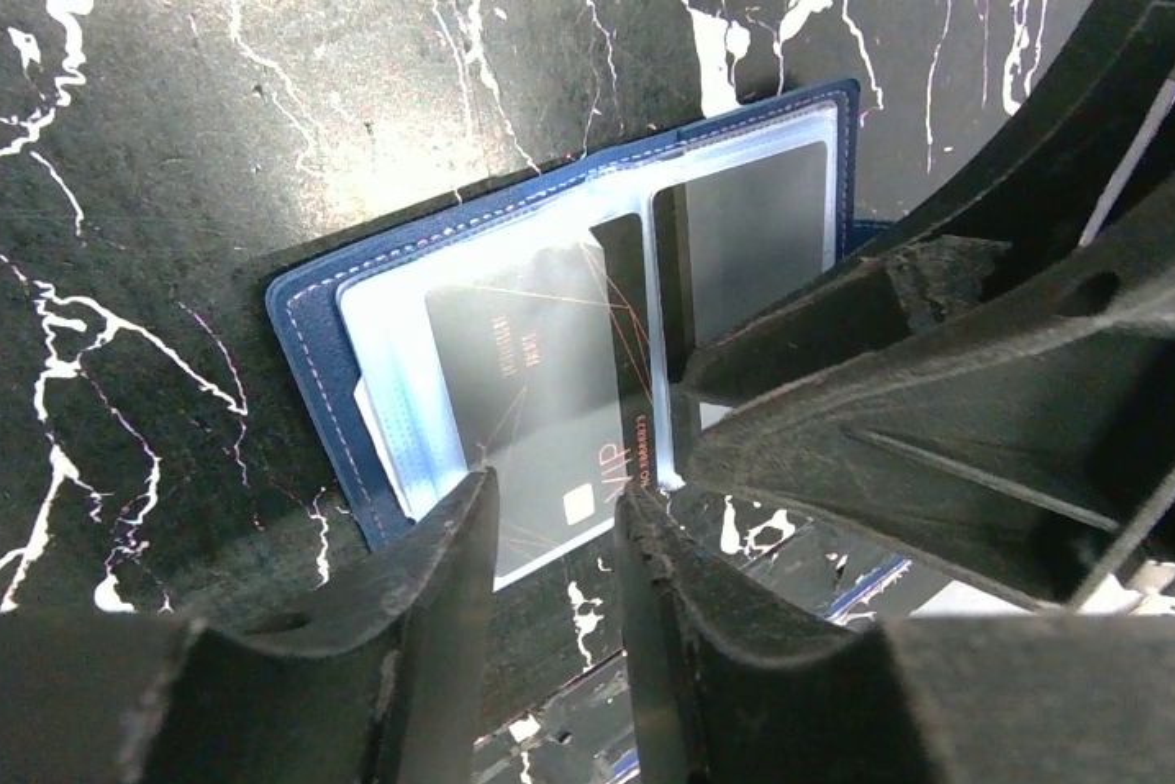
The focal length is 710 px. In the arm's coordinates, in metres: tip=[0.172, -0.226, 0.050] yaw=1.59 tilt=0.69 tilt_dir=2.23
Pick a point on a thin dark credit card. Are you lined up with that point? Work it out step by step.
Thin dark credit card: pixel (538, 328)
Spot straight below the gripper: (496, 436)
Gap right in the image: about 0.012 m
Gap up in the image: about 0.025 m
Image right, in the arm's axes = (cos(yaw), sin(yaw)) = (cos(1.59), sin(1.59)) = (-0.019, 1.000)
Image up, in the arm's axes = (-sin(yaw), cos(yaw)) = (-1.000, -0.019)
Move = gap right * image right + gap up * image up = 0.012 * (-0.019, 1.000) + 0.025 * (-1.000, -0.019) = (-0.025, 0.012) m
Target = tip + move = (0.172, -0.226) + (-0.025, 0.012) = (0.147, -0.214) m
Length of the move = sqrt((-0.025)^2 + 0.012^2) = 0.028 m
Lined up (within 0.02 m)? 0.028 >= 0.02, so no
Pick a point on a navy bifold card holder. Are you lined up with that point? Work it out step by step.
Navy bifold card holder: pixel (490, 328)
Spot straight below the gripper: (496, 436)
Gap right in the image: about 0.001 m
Gap up in the image: about 0.027 m
Image right, in the arm's axes = (cos(yaw), sin(yaw)) = (cos(1.59), sin(1.59)) = (-0.019, 1.000)
Image up, in the arm's axes = (-sin(yaw), cos(yaw)) = (-1.000, -0.019)
Move = gap right * image right + gap up * image up = 0.001 * (-0.019, 1.000) + 0.027 * (-1.000, -0.019) = (-0.027, 0.000) m
Target = tip + move = (0.172, -0.226) + (-0.027, 0.000) = (0.145, -0.226) m
Length of the move = sqrt((-0.027)^2 + 0.000^2) = 0.027 m
Lined up (within 0.02 m)? 0.027 >= 0.02, so no
